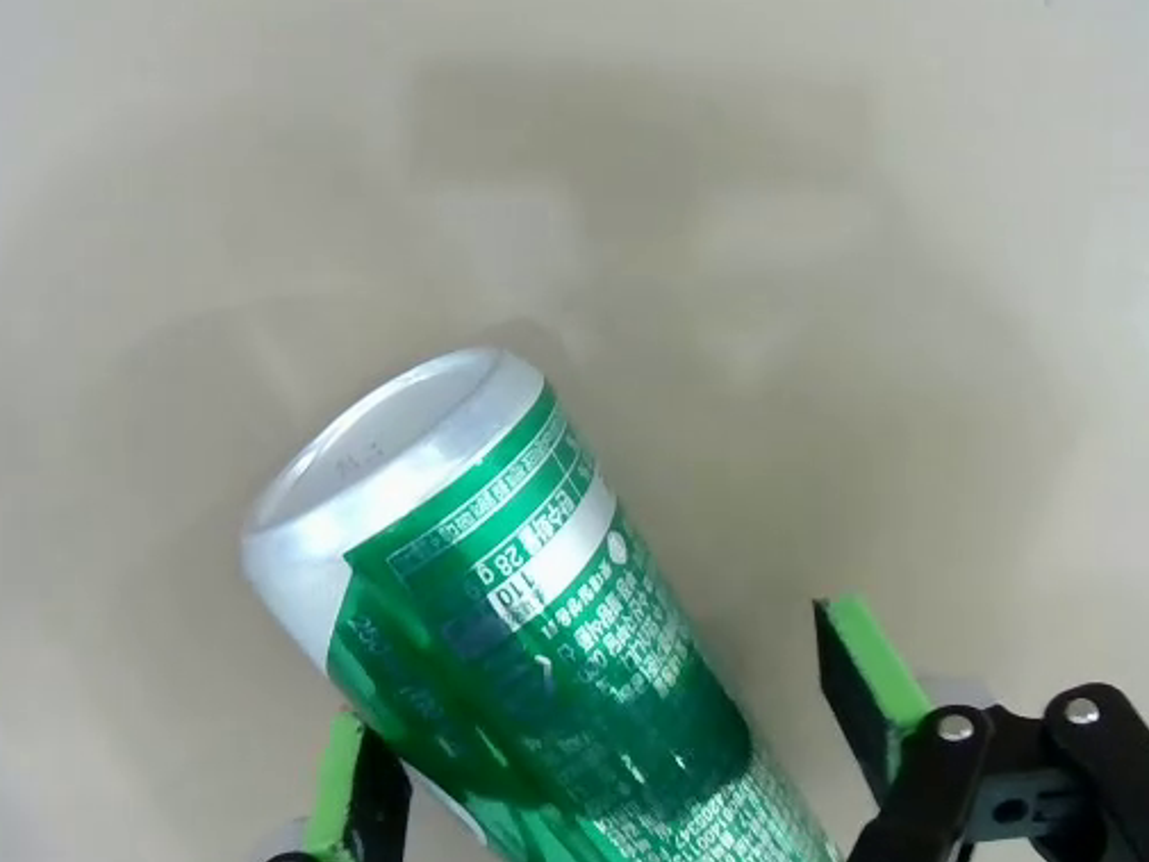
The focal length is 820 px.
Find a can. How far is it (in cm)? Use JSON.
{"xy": [535, 669], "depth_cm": 9.3}
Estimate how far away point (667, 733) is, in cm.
9.9
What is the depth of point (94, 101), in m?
0.107
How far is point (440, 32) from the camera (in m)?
0.111
